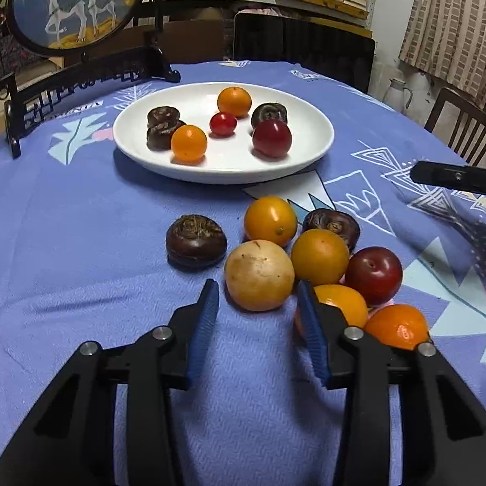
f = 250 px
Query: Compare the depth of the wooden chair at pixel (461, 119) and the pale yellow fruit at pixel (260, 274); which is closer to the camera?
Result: pale yellow fruit
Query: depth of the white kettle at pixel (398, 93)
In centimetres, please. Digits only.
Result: 117.9
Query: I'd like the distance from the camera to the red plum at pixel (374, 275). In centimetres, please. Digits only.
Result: 13.3
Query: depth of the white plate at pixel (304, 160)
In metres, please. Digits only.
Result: 0.206
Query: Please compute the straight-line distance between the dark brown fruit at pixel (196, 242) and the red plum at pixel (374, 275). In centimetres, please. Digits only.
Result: 10.9
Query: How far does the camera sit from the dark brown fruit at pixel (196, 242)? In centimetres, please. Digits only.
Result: 15.1
